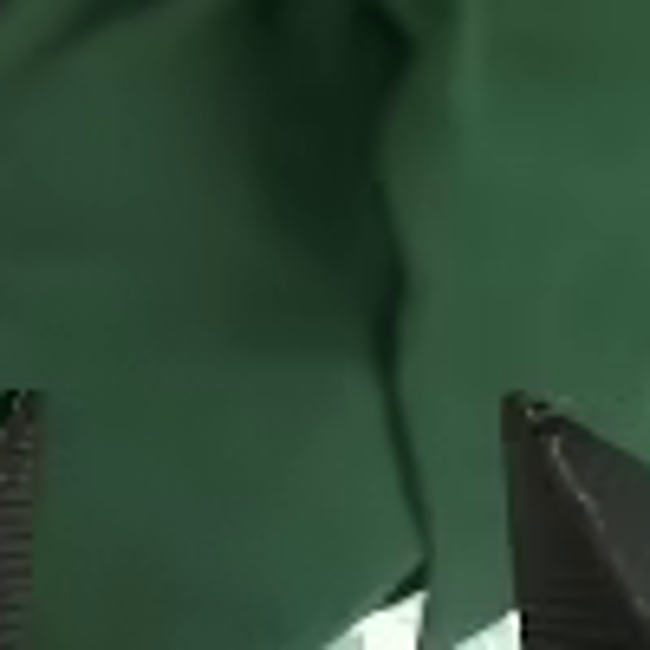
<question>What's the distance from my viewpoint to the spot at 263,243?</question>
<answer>approx. 0.259 m</answer>
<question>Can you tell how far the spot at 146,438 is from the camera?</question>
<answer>approx. 0.263 m</answer>
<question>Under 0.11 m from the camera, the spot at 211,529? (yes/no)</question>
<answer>no</answer>
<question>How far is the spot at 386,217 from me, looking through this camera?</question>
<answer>approx. 0.264 m</answer>
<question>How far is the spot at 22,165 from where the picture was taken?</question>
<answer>approx. 0.238 m</answer>
